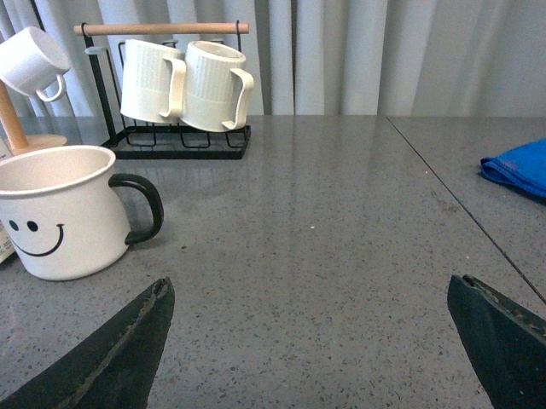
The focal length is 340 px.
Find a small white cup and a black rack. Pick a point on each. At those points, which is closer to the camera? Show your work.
Small white cup: pixel (35, 63), depth: about 45.7 cm
Black rack: pixel (148, 141), depth: about 58.7 cm
Comparison: 45.7 < 58.7
Closer: small white cup
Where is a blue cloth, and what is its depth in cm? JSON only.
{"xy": [520, 166], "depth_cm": 41.3}
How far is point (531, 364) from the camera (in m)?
0.072
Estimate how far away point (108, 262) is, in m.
0.288
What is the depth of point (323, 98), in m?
0.715
